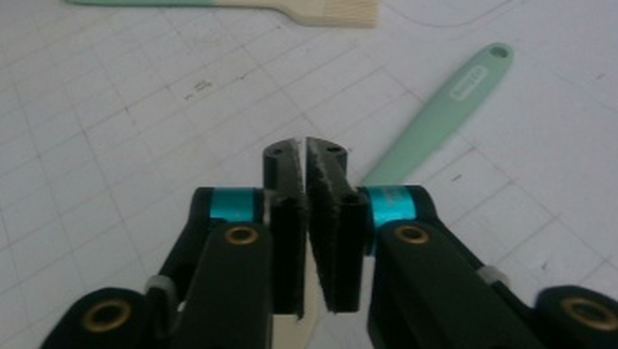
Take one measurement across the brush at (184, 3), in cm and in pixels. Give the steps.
Physical size ≈ 18.6 cm
Opposite edges: (79, 3), (378, 3)
Size in the image = 378 - 79 = 299 px
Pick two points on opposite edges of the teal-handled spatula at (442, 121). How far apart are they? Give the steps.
Physical size ≈ 1.7 cm
Opposite edges: (425, 105), (453, 132)
Size in the image = √((453 - 425)² + (132 - 105)²) = 39 px
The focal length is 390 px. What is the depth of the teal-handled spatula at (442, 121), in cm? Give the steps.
Distance = focal length · physical size / size in the image = 390 · 1.7 / 39 = 17.0 cm
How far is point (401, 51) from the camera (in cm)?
19.9
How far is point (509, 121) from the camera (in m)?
0.17
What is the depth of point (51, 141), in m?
0.20
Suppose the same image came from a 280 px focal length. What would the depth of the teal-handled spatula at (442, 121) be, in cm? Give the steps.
Distance = focal length · physical size / size in the image = 280 · 1.7 / 39 = 12.2 cm
